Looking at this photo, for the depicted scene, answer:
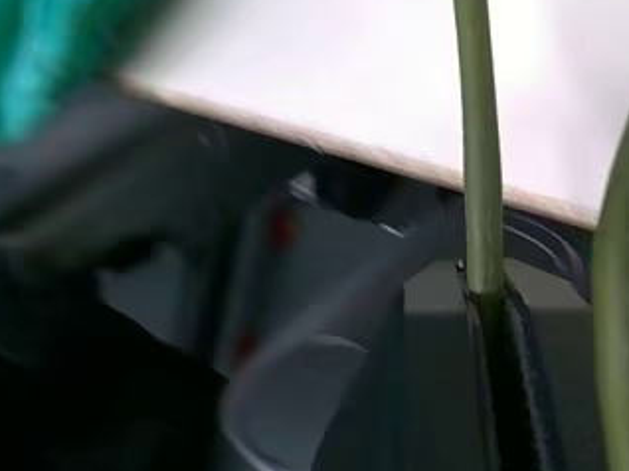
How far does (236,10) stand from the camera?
0.16m

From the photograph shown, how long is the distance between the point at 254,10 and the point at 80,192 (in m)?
0.29

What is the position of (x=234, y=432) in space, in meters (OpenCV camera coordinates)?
(-0.028, 0.071, 0.289)

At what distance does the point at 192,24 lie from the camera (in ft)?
0.56

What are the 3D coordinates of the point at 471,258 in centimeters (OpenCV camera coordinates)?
(1.8, 0.3, 8.6)

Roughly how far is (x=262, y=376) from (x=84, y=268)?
160 mm

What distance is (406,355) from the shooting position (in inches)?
2.84

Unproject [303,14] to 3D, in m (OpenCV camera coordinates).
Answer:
(-0.002, -0.044, 0.154)

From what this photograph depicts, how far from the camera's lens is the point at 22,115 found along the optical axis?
0.649 ft

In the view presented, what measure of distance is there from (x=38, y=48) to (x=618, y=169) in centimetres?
15.7

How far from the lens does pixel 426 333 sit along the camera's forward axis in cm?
7.5

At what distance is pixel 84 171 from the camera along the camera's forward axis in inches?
17.26

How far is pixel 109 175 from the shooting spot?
17.51 inches

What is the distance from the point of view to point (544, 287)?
0.08 m

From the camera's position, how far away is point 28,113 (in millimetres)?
197
